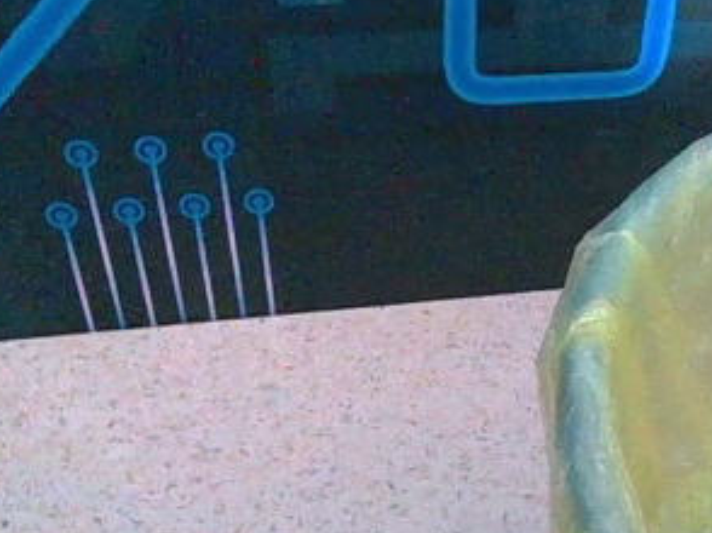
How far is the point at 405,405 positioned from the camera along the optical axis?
1.805ft

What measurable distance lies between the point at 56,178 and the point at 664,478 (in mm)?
393

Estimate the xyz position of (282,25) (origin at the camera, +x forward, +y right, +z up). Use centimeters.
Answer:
(50.7, -3.8, 12.7)

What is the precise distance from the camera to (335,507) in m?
0.498

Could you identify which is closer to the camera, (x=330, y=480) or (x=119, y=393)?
(x=330, y=480)

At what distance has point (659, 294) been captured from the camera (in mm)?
214

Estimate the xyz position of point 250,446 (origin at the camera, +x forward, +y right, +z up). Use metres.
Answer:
(0.533, -0.056, -0.099)

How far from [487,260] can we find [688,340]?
358 mm

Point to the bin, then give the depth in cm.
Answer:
(701, 301), 24.6 cm

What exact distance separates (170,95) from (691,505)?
350 millimetres

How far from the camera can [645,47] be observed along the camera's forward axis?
52.6cm

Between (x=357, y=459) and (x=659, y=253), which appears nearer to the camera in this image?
(x=659, y=253)

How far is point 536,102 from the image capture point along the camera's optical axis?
1.783 ft

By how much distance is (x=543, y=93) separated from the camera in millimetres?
540

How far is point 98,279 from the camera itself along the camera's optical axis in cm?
59.5

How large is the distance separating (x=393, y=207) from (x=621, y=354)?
39.9 cm

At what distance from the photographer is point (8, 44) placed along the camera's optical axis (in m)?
0.505

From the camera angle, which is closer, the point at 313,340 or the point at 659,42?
the point at 659,42
